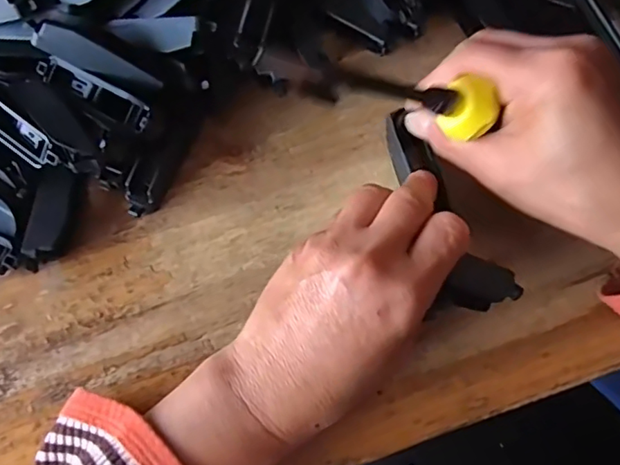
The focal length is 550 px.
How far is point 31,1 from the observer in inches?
10.88

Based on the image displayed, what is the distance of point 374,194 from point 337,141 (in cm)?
7.6

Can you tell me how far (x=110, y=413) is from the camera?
0.736 ft

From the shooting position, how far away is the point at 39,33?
26.4cm

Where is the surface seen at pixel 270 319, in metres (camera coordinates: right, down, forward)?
(-0.017, 0.036, 0.229)

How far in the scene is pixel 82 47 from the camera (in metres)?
0.265

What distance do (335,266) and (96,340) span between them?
13.4 centimetres

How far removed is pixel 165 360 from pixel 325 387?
91 millimetres

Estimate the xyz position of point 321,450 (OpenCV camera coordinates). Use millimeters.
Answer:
(5, 100, 255)

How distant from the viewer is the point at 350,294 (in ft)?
0.703

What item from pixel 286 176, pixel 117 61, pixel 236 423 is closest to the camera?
pixel 236 423

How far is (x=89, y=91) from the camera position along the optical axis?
0.942 ft

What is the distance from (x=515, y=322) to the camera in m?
0.283

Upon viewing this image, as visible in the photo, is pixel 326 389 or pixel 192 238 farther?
pixel 192 238

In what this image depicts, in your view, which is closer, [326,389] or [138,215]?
[326,389]

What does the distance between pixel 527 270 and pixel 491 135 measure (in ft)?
0.271

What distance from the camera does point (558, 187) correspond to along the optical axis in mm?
231

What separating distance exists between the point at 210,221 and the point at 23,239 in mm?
95

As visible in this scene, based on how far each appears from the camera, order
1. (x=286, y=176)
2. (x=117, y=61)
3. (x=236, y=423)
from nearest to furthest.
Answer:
(x=236, y=423), (x=117, y=61), (x=286, y=176)

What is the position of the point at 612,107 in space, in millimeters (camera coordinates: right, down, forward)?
(116, -48, 221)

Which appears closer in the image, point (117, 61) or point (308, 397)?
point (308, 397)

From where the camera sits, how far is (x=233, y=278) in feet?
0.931

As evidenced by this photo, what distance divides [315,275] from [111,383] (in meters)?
0.120
